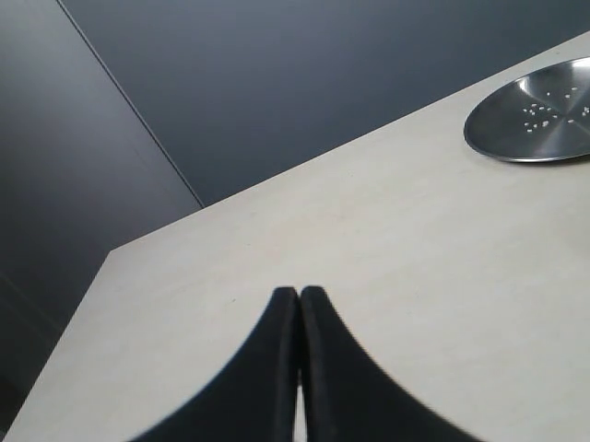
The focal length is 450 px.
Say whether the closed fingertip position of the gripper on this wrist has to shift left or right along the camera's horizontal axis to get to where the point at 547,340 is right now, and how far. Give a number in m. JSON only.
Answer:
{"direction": "right", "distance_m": 0.159}

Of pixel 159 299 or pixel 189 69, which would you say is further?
pixel 189 69

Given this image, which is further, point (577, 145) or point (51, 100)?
point (51, 100)

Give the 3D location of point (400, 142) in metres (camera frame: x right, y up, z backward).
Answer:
(0.144, 0.078, -0.610)

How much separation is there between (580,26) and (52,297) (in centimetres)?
136.7

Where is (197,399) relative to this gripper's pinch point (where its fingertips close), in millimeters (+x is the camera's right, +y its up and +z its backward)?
(-16, 1, 50)

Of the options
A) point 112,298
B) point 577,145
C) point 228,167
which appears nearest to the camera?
point 577,145

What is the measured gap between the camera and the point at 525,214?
0.390 m

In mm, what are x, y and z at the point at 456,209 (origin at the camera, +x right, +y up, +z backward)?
(157, -9, -438)

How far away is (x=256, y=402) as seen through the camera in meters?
0.068

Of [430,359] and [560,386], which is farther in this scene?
[430,359]

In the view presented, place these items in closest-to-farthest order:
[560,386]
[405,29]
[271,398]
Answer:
[271,398], [560,386], [405,29]

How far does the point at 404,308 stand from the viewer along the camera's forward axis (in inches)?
14.43

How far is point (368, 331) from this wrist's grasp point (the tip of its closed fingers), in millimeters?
261

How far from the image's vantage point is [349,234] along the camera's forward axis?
0.487 m

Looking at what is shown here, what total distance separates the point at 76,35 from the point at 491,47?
2.646ft

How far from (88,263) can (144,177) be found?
0.975 ft

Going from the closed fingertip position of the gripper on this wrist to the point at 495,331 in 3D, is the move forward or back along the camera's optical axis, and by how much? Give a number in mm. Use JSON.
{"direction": "forward", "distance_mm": 193}

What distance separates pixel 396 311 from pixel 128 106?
79.8 cm

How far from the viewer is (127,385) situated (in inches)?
17.70

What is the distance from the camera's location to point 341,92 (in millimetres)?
930

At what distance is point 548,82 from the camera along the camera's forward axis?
535 millimetres

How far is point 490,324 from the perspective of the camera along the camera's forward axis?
319mm

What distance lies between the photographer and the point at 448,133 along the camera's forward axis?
0.569 m

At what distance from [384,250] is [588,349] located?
7.50 inches

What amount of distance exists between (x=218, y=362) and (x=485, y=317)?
0.233 meters

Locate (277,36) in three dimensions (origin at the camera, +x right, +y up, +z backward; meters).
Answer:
(-0.030, 0.317, -0.878)
